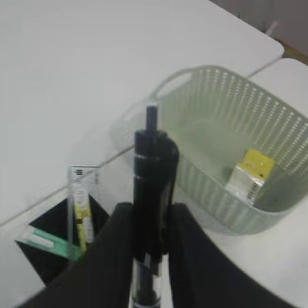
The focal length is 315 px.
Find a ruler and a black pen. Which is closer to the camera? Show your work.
Ruler: pixel (81, 205), depth: about 29.6 cm
Black pen: pixel (151, 193), depth: about 10.8 cm
Compare the depths: 10.8 < 29.6
Closer: black pen
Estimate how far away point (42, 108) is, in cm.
50.5
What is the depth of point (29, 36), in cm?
62.4
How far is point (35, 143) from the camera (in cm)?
46.2
